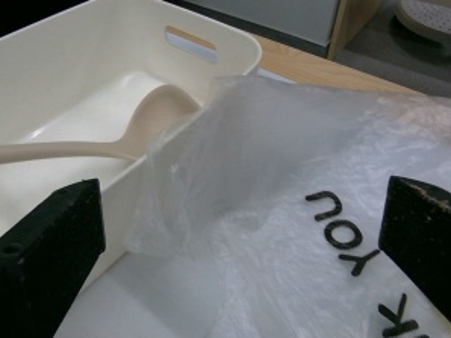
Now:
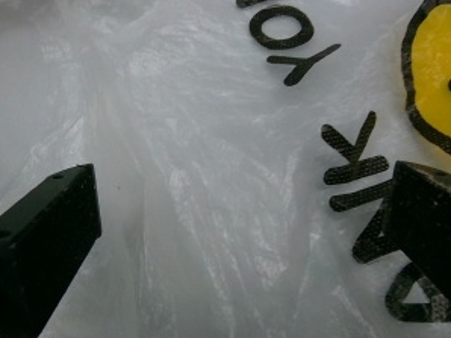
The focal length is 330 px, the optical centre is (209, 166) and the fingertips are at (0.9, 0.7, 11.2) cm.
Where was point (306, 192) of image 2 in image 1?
out of view
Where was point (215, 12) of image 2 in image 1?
[304, 224]
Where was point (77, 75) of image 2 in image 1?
[234, 265]
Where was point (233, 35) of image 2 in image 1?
[316, 239]
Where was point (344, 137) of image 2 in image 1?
[390, 310]
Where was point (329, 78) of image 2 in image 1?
[377, 271]
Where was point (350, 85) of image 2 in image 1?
[390, 276]
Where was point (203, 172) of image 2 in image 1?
[315, 329]
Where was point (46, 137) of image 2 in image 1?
[224, 303]
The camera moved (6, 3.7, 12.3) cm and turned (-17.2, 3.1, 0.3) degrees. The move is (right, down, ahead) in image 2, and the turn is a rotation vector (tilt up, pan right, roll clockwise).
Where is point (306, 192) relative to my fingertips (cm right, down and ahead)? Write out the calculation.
Same point in image 1: out of view, so can't triangulate
Estimated depth ≈ 11.6 cm
Right of the camera = (x - centre x) * depth / focal length = (306 - 209) * 11.6 / 330 = 3.4 cm
Down from the camera = (y - centre y) * depth / focal length = (192 - 166) * 11.6 / 330 = 0.9 cm
Offset = (right, down, depth) - fingertips = (3.4, 0.9, 11.6) - (0.9, 0.7, 11.2) = (2.5, 0.2, 0.4) cm
Would closing now pinch that exact spot? maybe
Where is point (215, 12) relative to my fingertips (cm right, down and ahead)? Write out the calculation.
Same point in image 1: (304, 224)
Lens distortion: small
With the camera's turn undone = (304, 224) rotated by (17.2, -3.1, -0.3) degrees = (284, 124)
Disparity in y = 124 - 12 = 112 px
Pixels from centre = 124 - 166 = -42 px
Depth = (focal length * move down - pixels from centre * move ahead) / disparity = (330 * 3.7 - (-42) * 12.3) / 112 = (1221 - (-516.6)) / 112 = 1737.6 / 112 = 15.5 cm
Right of the camera = (x - centre x) * depth / focal length = (215 - 209) * 15.5 / 330 = 0.3 cm
Down from the camera = (y - centre y) * depth / focal length = (12 - 166) * 15.5 / 330 = -7.2 cm
Offset = (right, down, depth) - fingertips = (0.3, -7.2, 15.5) - (0.9, 0.7, 11.2) = (-0.6, -7.9, 4.3) cm
Would closing now pinch that exact spot? no
